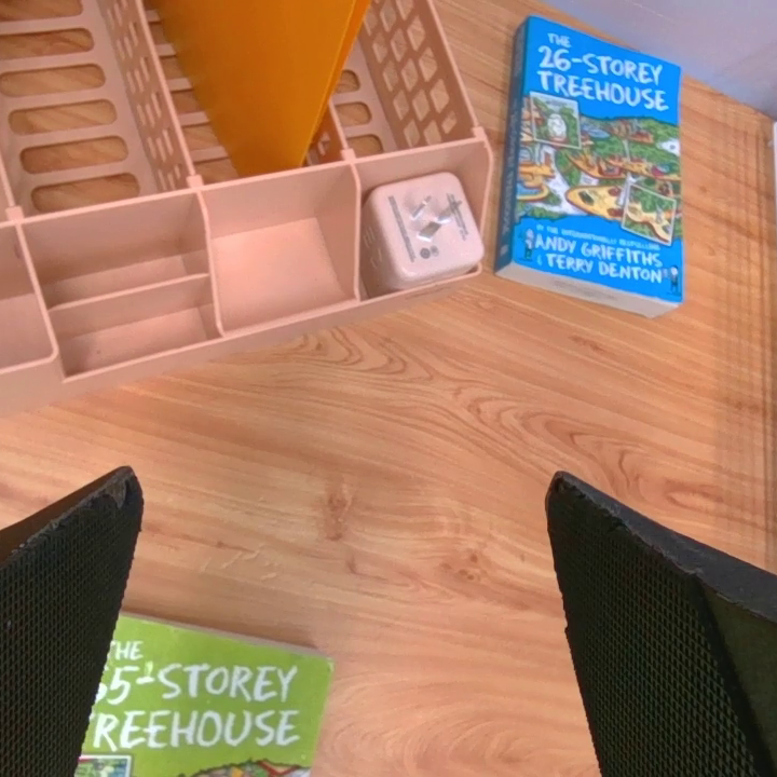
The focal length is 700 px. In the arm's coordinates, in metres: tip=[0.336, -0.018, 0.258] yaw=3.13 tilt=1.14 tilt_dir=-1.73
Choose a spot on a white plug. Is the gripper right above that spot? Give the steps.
White plug: at (420, 231)
Where the gripper would land: (207, 533)
Gap right in the image: about 0.099 m
Gap up in the image: about 0.163 m
Image right, in the arm's axes = (cos(yaw), sin(yaw)) = (cos(3.13), sin(3.13)) = (-1.000, 0.012)
Image up, in the arm's axes = (-sin(yaw), cos(yaw)) = (-0.012, -1.000)
Move = gap right * image right + gap up * image up = 0.099 * (-1.000, 0.012) + 0.163 * (-0.012, -1.000) = (-0.101, -0.162) m
Target = tip + move = (0.336, -0.018) + (-0.101, -0.162) = (0.235, -0.180) m
Distance to move = sqrt((-0.101)^2 + (-0.162)^2) = 0.191 m
Lined up (within 0.02 m)? 0.191 >= 0.02, so no
